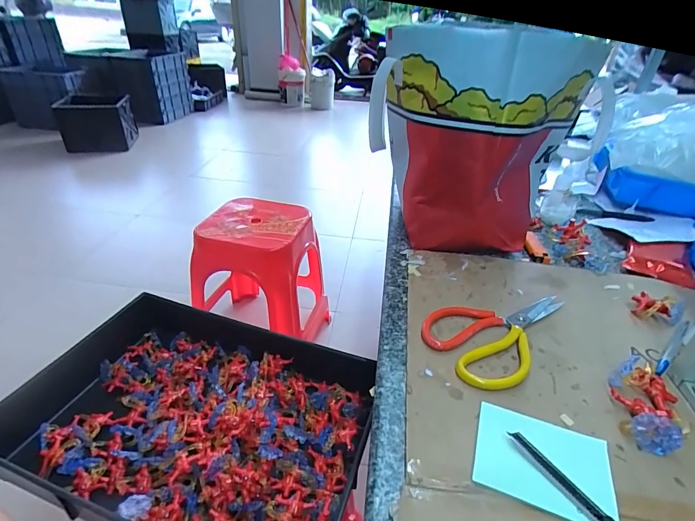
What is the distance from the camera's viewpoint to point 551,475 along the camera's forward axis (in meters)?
0.291

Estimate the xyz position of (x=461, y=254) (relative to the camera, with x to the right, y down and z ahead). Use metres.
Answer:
(0.167, -0.009, 0.564)

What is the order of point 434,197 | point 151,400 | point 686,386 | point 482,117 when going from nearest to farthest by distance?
1. point 686,386
2. point 482,117
3. point 434,197
4. point 151,400

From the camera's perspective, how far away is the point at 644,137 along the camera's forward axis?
68.4 cm

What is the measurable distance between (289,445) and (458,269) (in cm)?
33.9

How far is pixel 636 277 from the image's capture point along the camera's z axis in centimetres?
54.8

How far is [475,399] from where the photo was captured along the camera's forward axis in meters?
0.352

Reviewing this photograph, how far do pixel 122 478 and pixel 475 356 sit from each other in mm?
479

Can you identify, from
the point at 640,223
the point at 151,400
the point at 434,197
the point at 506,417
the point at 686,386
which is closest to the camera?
the point at 506,417

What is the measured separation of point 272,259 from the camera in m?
1.084

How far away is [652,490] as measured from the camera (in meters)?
0.295

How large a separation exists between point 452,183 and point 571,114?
207 millimetres

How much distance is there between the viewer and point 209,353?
2.284 ft

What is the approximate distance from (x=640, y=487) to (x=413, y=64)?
49.6 cm

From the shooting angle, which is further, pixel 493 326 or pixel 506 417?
pixel 493 326

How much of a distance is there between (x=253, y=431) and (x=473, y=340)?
321 mm

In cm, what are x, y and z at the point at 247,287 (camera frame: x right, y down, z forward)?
(-42.8, 11.6, 164.0)

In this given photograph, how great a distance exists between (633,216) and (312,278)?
1070mm

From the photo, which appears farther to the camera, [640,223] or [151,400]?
[640,223]

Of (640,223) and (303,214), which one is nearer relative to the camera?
(640,223)

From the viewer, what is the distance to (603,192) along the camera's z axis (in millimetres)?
777

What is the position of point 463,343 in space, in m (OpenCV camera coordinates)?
(0.125, 0.090, 0.413)

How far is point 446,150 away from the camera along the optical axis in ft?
1.628
